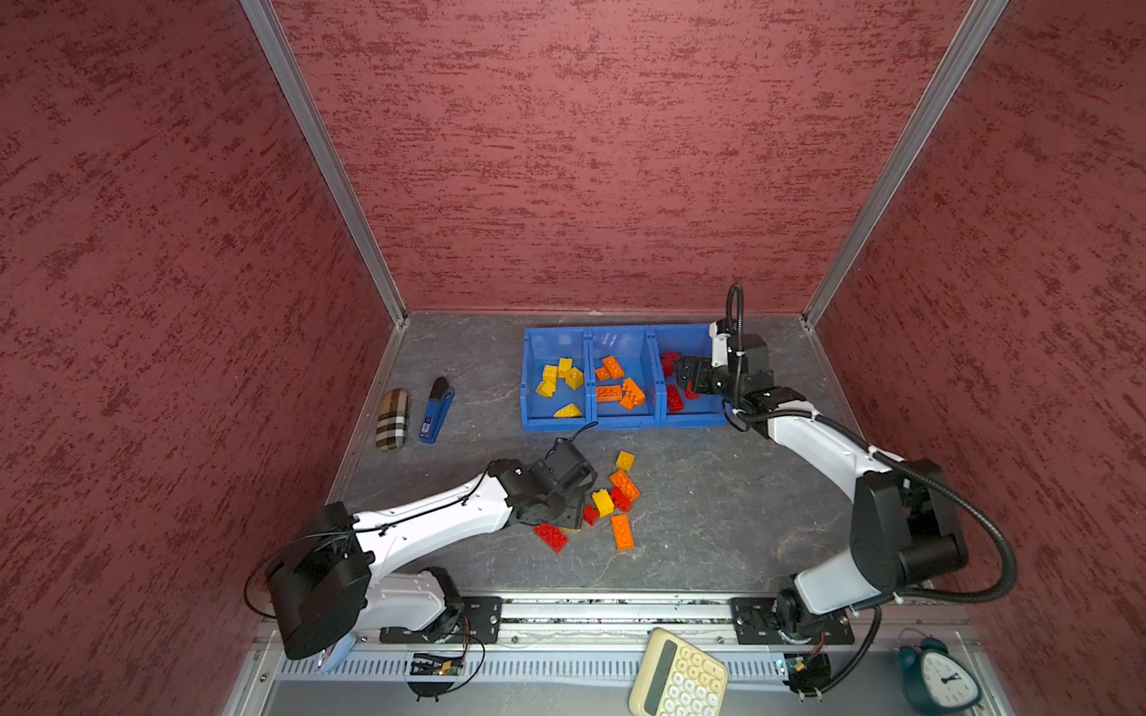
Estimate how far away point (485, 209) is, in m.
1.012
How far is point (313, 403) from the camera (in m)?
0.894
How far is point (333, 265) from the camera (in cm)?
96.6
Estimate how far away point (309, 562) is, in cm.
45.6
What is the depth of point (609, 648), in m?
0.742
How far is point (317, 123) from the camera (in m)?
0.854
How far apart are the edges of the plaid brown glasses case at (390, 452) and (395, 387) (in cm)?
16.2
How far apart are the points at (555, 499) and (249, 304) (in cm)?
60.4
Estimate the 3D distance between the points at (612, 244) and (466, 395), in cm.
52.4
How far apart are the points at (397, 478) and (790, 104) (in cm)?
110.3
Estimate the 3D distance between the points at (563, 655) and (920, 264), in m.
1.006
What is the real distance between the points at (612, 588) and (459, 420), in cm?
49.7
